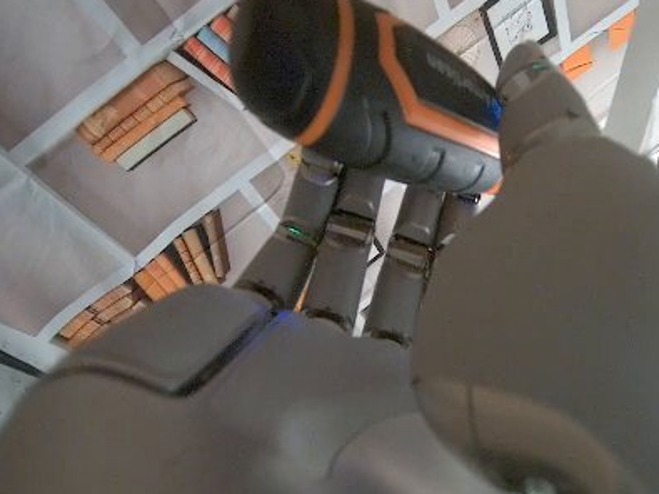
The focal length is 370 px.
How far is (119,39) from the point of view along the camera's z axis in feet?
1.391

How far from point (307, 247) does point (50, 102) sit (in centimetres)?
43.9

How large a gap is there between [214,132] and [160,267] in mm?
191

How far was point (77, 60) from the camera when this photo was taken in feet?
1.396

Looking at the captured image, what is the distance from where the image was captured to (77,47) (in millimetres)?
421

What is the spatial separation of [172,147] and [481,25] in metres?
0.431

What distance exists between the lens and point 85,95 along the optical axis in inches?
17.37

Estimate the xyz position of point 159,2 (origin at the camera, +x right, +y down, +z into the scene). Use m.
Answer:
(-0.168, -0.231, 0.415)

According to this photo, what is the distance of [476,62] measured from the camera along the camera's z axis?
0.505m

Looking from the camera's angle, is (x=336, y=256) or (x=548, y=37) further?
(x=548, y=37)

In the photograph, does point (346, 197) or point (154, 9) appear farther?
point (154, 9)

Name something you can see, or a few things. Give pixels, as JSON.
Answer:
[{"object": "screwdriver", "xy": [367, 79]}]

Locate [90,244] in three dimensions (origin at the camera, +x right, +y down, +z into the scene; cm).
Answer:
(-28.8, -0.3, 51.8)

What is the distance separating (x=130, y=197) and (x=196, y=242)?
0.090m

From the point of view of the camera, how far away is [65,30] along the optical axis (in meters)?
0.413

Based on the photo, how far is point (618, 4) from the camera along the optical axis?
50.4 centimetres

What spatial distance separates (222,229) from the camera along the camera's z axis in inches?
21.61

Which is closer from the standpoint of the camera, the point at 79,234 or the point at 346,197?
the point at 346,197
